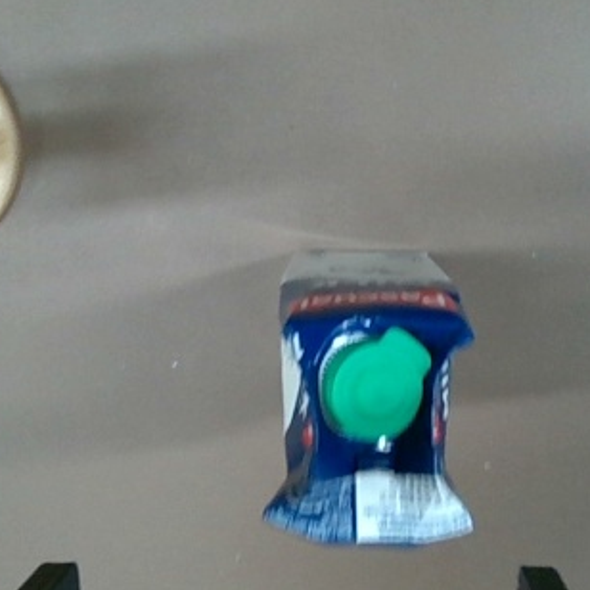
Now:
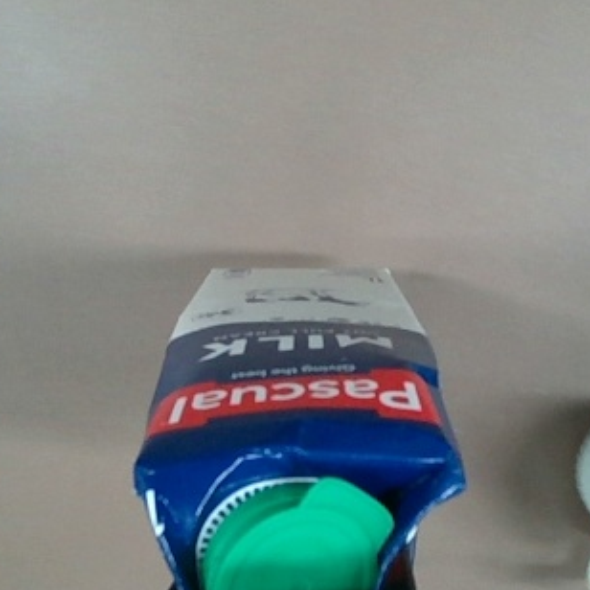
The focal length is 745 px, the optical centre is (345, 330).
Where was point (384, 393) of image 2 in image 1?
moved
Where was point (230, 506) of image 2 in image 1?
moved
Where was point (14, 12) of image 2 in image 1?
[570, 52]
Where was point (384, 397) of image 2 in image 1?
moved
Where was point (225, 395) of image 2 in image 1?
moved
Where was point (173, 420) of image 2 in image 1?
moved
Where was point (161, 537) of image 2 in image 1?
moved
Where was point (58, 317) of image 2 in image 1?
out of view
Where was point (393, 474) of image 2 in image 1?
moved
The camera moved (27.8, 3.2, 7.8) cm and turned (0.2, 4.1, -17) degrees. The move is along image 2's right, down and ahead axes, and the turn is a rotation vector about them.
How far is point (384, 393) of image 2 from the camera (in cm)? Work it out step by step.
Match in image 1: it moved, so can't triangulate
Depth ≈ 15.2 cm
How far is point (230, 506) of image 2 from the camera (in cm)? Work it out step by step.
Match in image 1: it moved, so can't triangulate
Depth ≈ 13.0 cm
